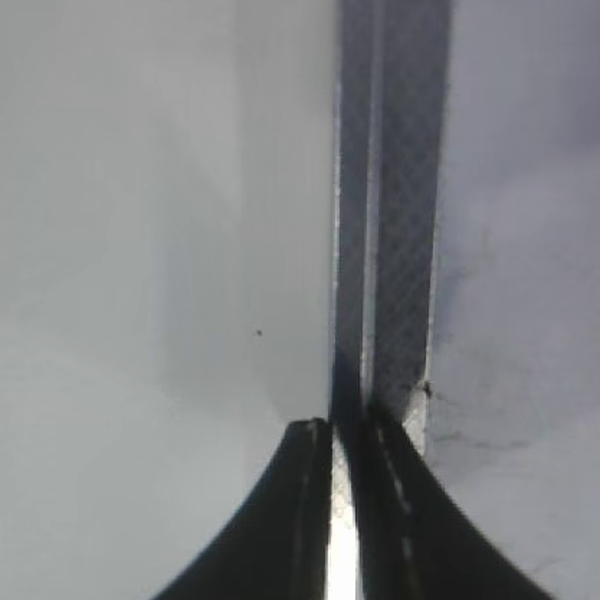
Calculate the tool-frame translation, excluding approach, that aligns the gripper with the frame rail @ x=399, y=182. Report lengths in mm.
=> right 9 millimeters / up 49 millimeters
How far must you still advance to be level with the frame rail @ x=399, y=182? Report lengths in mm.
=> 22 millimeters
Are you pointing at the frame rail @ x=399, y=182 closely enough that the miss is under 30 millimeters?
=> no
